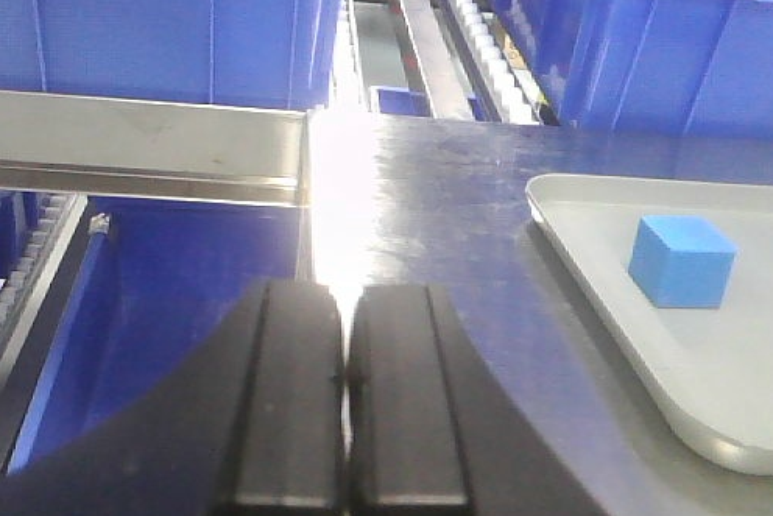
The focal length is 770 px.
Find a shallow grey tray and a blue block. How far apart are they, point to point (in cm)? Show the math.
Shallow grey tray: pixel (742, 374), depth ≈ 34.9 cm
Blue block: pixel (683, 258), depth ≈ 38.0 cm
Offset in the image plane ≈ 5.0 cm
Depth offset = 38.0 − 34.9 = 3.1 cm
Distance = √(offset in the image plane² + depth offset²) = √(5.0² + 3.1²) = 5.9 cm
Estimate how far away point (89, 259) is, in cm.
103.9
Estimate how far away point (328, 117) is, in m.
0.594
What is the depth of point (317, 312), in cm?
11.0
